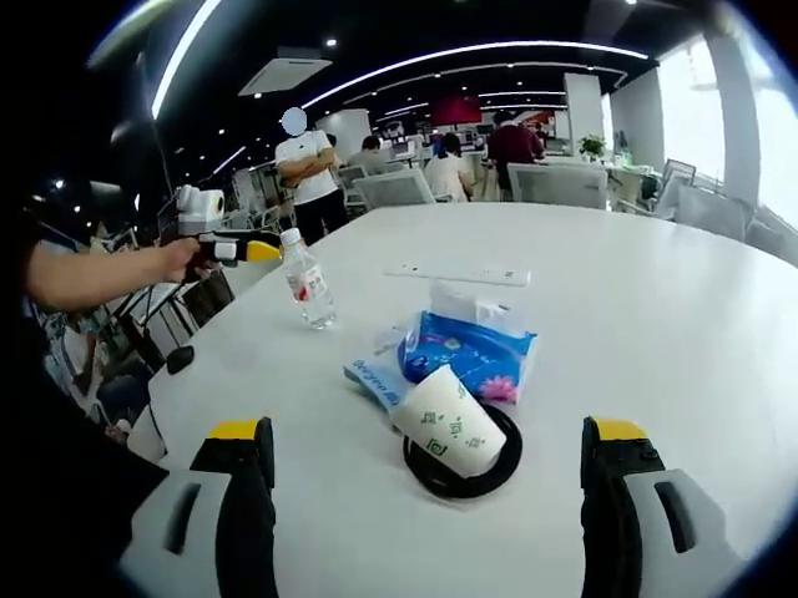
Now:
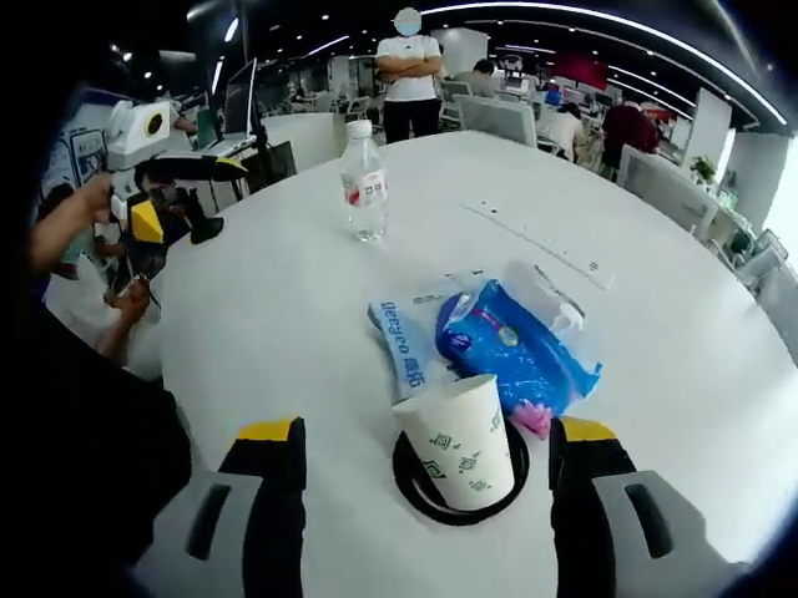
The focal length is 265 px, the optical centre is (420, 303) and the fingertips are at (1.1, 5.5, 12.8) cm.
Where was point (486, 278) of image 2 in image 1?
[419, 312]
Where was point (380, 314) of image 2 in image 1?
[354, 370]
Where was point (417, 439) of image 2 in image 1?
[412, 428]
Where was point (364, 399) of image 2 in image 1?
[368, 437]
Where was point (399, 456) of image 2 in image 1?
[411, 461]
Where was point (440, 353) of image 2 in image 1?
[410, 380]
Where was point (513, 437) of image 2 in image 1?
[490, 410]
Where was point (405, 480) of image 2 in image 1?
[423, 479]
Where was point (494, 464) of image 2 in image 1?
[476, 421]
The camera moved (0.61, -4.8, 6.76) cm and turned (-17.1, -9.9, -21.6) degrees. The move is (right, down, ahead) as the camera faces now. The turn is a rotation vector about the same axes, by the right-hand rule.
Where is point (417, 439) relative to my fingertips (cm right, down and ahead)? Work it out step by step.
Match in image 1: (412, 428)
Lens distortion: small
Without the rotation = (412, 428) rotated by (17.1, 9.9, 21.6) degrees = (428, 340)
Shift in y = 340 − 439 = -99 px
Pixels from centre = 340 − 303 = 37 px
Depth = (focal length × move down − pixels from centre × move ahead) / shift = (265 × (-4.8) − 37 × 6.76) / (-99) = (-1272 − 250.12) / (-99) = -1522.12 / (-99) = 15.4 cm
Right of the camera ≈ -0.2 cm
Down from the camera ≈ 8.7 cm
Offset = (right, down, depth) − fingertips = (-0.2, 8.7, 15.4) − (1.1, 5.5, 12.8) = (-1.3, 3.2, 2.6) cm
Between the fingers? no
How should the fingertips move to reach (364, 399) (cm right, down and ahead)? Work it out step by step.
Match in image 1: (368, 437)
Lens distortion: too large to triangulate
Estimated depth ≈ 23.2 cm
Right of the camera ≈ -5.2 cm
Down from the camera ≈ 9.0 cm
Offset = (right, down, depth) − fingertips = (-5.2, 9.0, 23.2) − (1.1, 5.5, 12.8) = (-6.3, 3.5, 10.4) cm
Between the fingers? no
